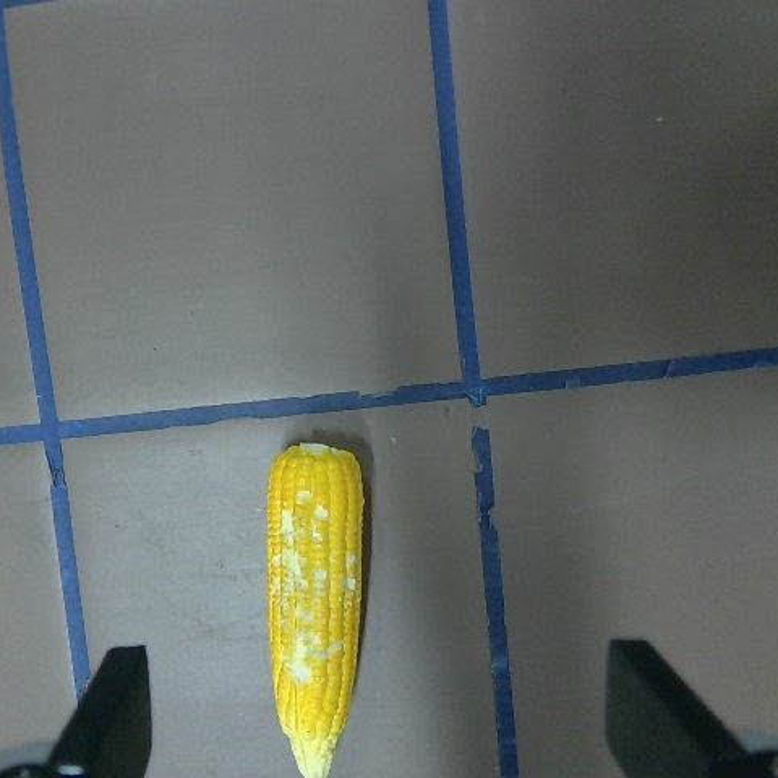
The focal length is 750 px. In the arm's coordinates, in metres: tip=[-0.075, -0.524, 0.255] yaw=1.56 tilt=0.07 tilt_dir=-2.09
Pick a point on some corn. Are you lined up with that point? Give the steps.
Corn: pixel (315, 498)
Going straight down, the gripper lands at: (366, 462)
Offset right in the picture ≈ -0.026 m
Offset up in the picture ≈ -0.010 m
Picture right, in the arm's axes = (cos(yaw), sin(yaw)) = (cos(1.56), sin(1.56)) = (0.011, 1.000)
Picture up, in the arm's axes = (-sin(yaw), cos(yaw)) = (-1.000, 0.011)
Move = offset right × picture right + offset up × picture up = -0.026 × (0.011, 1.000) + (-0.010) × (-1.000, 0.011) = (0.010, -0.026) m
Goal = tip + move = (-0.075, -0.524) + (0.010, -0.026) = (-0.065, -0.550) m
Distance to move = √(0.010² + (-0.026)²) = 0.028 m
Lined up (within 0.02 m)? 0.028 ≥ 0.02, so no
